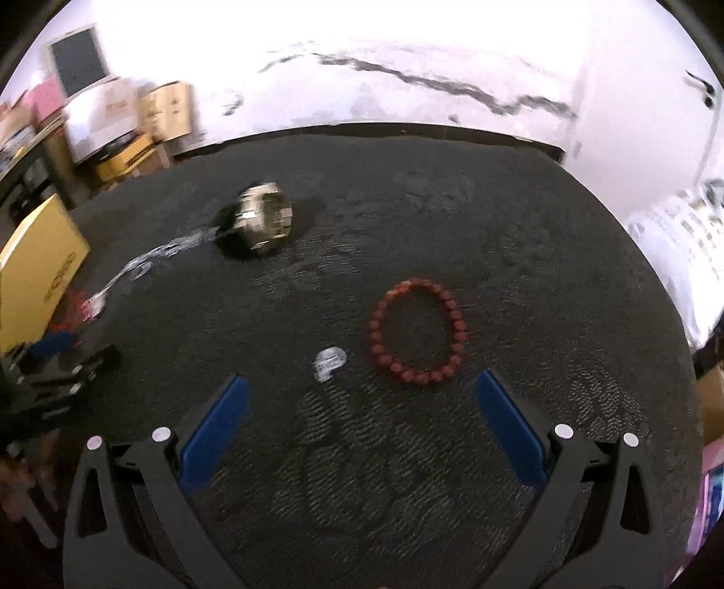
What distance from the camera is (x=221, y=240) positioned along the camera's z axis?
186 mm

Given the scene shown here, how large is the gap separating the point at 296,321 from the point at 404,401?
8.2 cm

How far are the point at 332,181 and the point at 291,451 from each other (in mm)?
247

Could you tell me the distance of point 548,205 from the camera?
0.248 meters

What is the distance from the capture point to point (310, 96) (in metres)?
1.171

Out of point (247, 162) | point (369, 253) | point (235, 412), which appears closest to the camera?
point (235, 412)

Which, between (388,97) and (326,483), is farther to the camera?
(388,97)

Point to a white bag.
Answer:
[678, 254]

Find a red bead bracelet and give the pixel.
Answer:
(418, 332)

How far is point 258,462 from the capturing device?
0.391 ft

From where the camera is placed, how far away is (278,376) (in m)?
0.150

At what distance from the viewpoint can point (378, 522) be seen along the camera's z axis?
10.1cm

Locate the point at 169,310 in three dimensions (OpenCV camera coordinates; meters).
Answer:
(-0.153, 0.011, 0.180)

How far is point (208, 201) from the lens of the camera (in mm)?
267

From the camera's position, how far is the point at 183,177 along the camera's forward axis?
323mm

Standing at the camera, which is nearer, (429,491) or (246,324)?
(429,491)

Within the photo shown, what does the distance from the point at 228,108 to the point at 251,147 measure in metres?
1.313

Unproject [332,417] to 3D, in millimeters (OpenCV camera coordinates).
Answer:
(-16, 63, 135)

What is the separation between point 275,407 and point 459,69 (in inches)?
62.97
